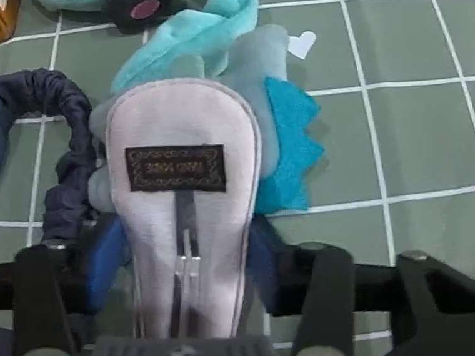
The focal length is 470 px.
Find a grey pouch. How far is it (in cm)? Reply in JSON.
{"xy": [185, 168], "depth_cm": 13.2}
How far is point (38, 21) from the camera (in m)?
0.239
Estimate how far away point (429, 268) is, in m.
0.078
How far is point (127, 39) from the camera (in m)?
0.221
